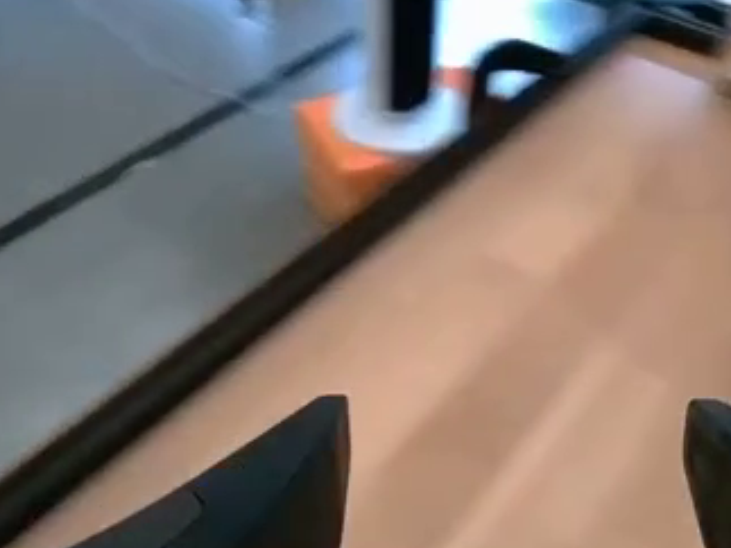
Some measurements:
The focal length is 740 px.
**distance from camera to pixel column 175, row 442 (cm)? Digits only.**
35.8

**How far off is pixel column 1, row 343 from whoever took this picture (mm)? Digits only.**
1565

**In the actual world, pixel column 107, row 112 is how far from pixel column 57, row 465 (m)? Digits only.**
2.028

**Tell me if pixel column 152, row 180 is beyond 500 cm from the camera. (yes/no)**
no

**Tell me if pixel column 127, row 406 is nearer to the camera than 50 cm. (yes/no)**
yes

